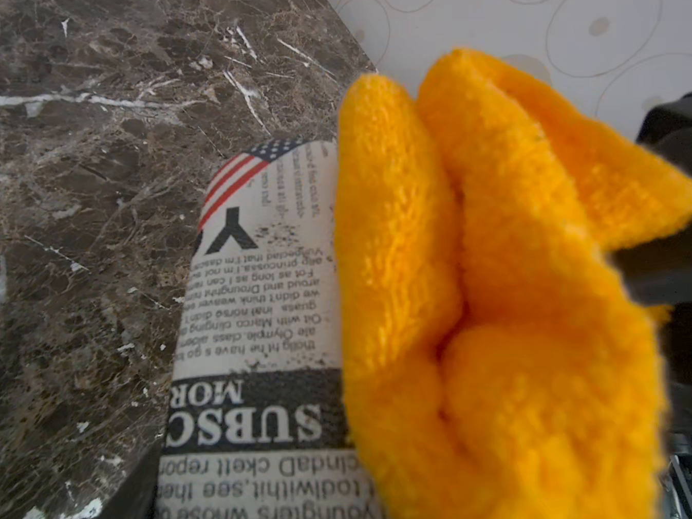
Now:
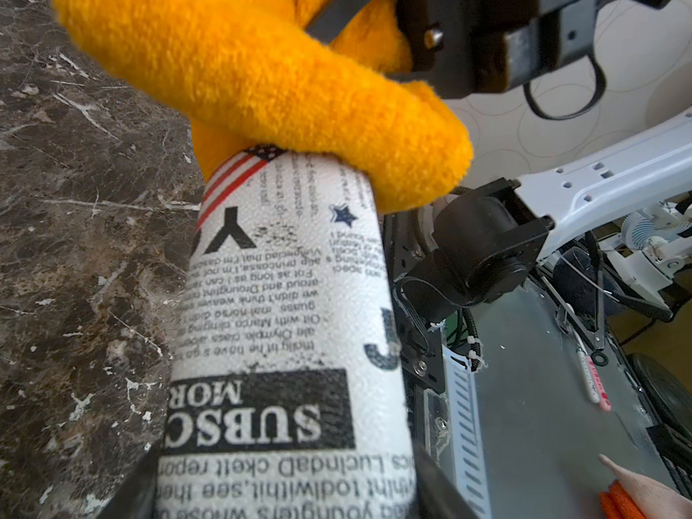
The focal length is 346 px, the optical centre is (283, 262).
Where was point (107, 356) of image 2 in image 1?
hidden
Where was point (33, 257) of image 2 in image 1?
[178, 248]
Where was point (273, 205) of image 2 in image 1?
moved
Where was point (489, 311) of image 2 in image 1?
hidden
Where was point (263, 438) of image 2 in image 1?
moved
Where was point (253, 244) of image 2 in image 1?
moved
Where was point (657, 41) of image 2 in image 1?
out of view
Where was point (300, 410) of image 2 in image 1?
moved
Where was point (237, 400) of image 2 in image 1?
moved
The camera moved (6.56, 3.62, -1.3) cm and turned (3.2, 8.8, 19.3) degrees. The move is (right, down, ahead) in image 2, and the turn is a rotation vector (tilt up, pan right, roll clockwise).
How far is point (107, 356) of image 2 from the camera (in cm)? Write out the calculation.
In image 1: hidden, so can't triangulate
Depth ≈ 21.7 cm
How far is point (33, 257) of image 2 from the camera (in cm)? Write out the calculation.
In image 1: (178, 248)
Lens distortion: small
With the camera's turn undone = (178, 248) rotated by (-3.2, -8.8, -19.3) degrees = (122, 314)
Shift in x = 122 - 33 = 89 px
Pixels from centre = 122 - 283 = -161 px
Depth = (focal length · move right - pixels from centre · move ahead) / shift = (346 · 6.56 - (-161) · (-1.3)) / 89 = (2269.76 - 209.3) / 89 = 2060.46 / 89 = 23.2 cm
